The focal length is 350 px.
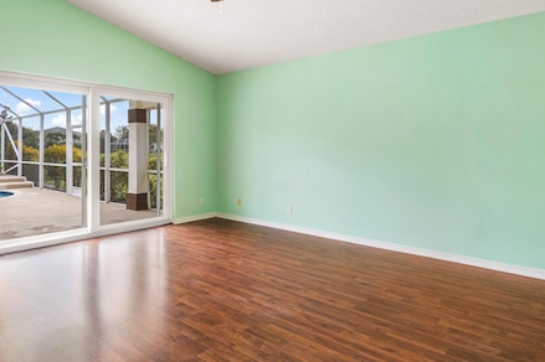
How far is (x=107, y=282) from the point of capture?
330 centimetres

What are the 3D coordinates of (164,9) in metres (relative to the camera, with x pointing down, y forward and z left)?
(-2.17, 4.18, 1.37)

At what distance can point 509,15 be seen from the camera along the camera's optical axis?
3664 millimetres

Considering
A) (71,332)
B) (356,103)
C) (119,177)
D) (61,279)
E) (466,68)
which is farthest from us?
(119,177)

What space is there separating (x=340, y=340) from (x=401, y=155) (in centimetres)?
266

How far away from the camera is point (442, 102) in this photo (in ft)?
13.6

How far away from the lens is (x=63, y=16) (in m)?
4.27

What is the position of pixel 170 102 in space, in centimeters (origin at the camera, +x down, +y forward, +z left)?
(-133, 571, 173)

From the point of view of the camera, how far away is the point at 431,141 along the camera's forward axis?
13.9 ft

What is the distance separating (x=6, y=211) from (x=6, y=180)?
1.67m

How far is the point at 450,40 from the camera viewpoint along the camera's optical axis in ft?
13.2

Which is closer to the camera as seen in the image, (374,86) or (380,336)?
(380,336)

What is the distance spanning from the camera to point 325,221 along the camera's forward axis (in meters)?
5.17

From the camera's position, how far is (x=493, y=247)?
13.1 ft

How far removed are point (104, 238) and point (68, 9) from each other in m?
3.16

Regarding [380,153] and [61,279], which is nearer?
[61,279]

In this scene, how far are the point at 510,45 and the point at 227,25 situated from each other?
3.16 m

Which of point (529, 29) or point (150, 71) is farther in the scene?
point (150, 71)

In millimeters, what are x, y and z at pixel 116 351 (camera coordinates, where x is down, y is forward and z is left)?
(1058, 2209, 984)

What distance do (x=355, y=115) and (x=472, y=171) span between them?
58.6 inches

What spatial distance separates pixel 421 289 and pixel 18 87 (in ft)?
16.5

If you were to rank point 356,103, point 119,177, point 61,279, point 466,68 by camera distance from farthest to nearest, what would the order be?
point 119,177, point 356,103, point 466,68, point 61,279

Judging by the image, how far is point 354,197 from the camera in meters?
4.85
